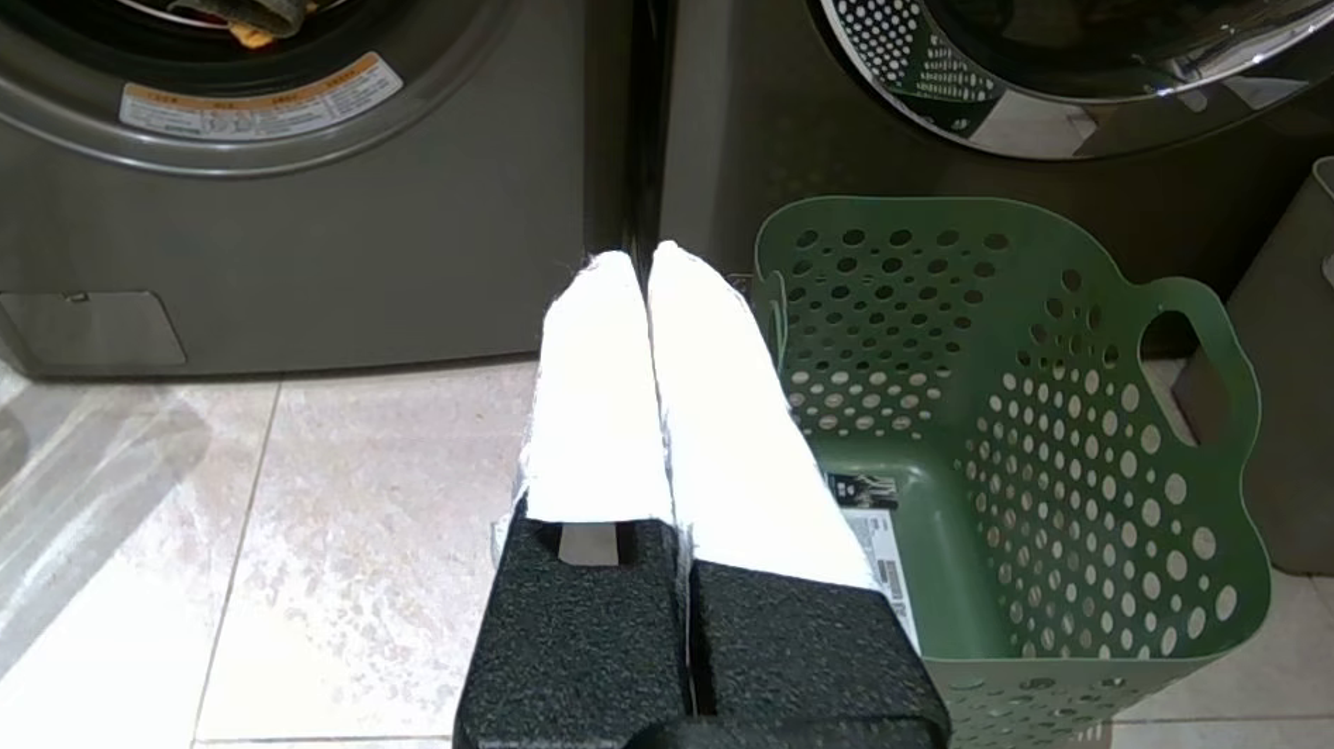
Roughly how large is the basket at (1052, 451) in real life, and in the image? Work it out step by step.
True size ≈ 37.7 cm
Edge pixels: (931, 198), (1164, 685)
Apparent size = √((1164 - 931)² + (685 - 198)²) = 540 px
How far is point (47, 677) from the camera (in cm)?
78.0
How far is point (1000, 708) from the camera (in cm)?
54.9
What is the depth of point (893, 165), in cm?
80.0
